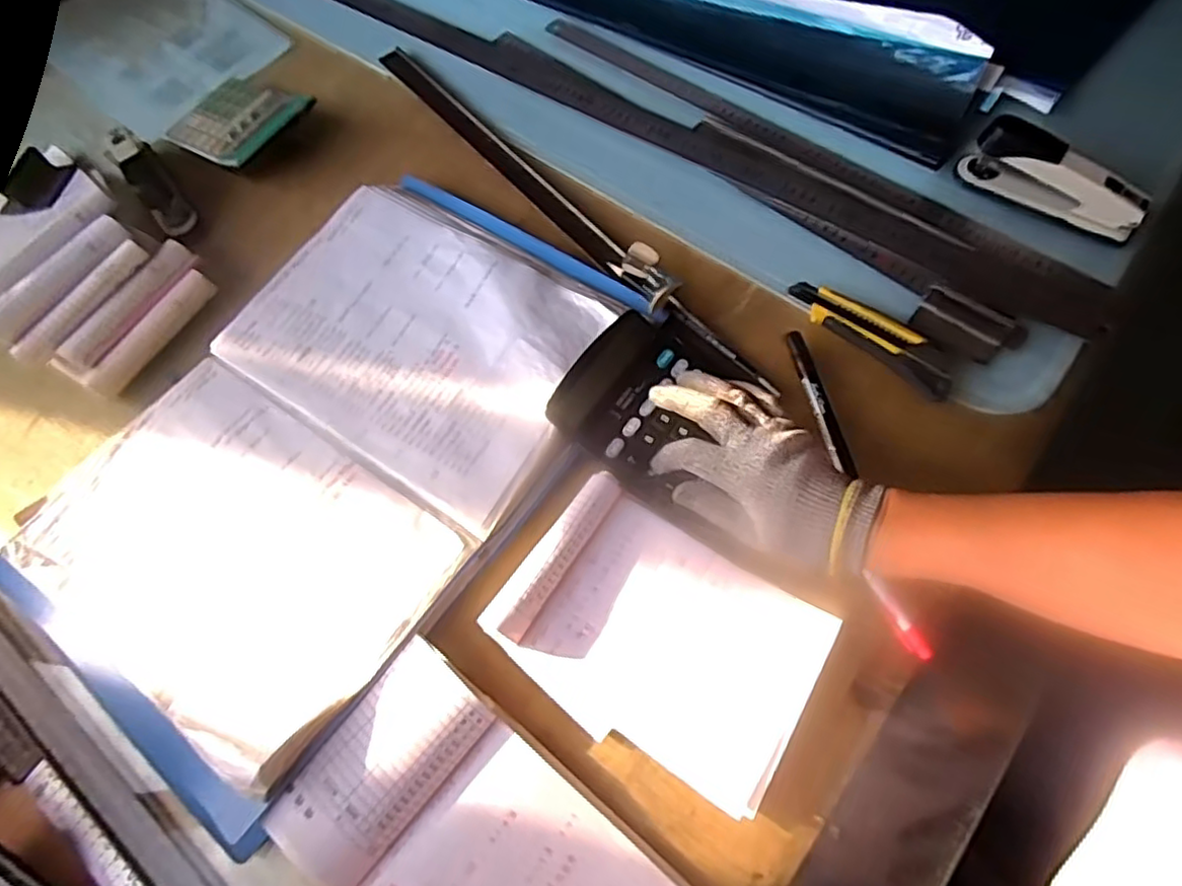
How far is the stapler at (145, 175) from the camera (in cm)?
65.6
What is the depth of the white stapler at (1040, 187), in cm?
57.4
